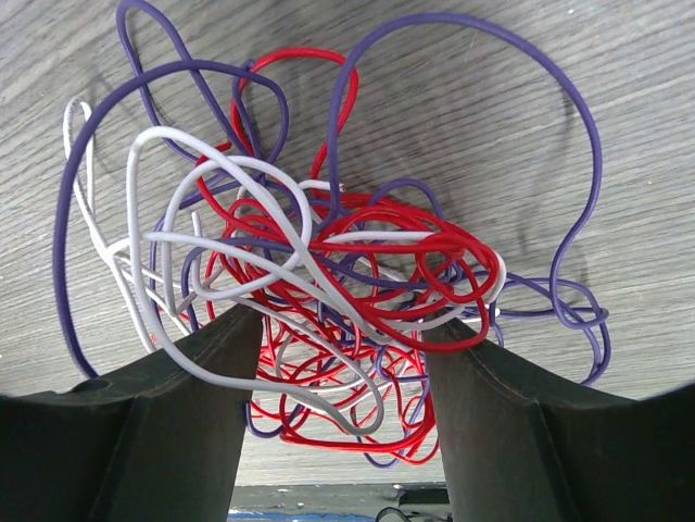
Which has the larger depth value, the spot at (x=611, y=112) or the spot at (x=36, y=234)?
the spot at (x=36, y=234)
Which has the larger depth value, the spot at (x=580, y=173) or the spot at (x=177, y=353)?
the spot at (x=580, y=173)
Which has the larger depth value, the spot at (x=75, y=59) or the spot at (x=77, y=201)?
the spot at (x=77, y=201)
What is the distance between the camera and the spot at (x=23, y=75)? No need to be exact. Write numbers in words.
twelve centimetres
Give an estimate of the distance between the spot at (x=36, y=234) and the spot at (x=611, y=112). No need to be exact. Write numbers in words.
twenty centimetres
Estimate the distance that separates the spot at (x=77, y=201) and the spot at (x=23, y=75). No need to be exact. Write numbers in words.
four centimetres
